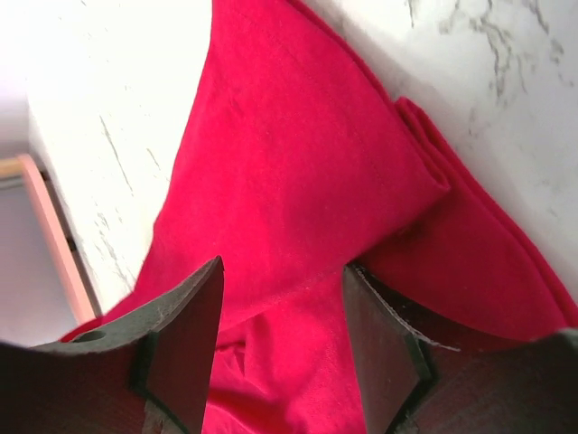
**Looking down the gripper's axis, how far ahead of the tips is the red cloth at (305, 174)?**
About 2.5 centimeters

**Sideways distance, fingertips to the red cloth at (305, 174)?**
1.0 centimeters to the right

